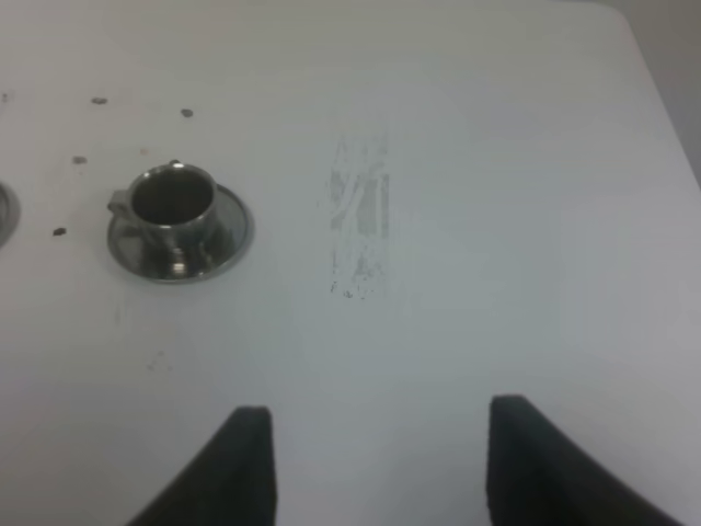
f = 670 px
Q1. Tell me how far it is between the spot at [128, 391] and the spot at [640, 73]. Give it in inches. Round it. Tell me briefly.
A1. Straight line: 21 inches.

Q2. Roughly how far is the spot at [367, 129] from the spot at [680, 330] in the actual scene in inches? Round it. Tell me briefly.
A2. 11 inches or so.

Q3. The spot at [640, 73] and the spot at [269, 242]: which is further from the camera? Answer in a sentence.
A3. The spot at [640, 73] is farther.

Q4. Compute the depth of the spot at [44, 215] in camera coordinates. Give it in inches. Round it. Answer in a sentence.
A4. The camera is 19 inches from the spot at [44, 215].

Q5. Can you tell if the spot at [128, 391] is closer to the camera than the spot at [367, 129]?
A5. yep

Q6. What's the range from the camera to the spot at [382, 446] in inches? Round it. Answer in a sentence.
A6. I'd say 15 inches.

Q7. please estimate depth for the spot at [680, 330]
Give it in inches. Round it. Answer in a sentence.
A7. The depth is 18 inches.

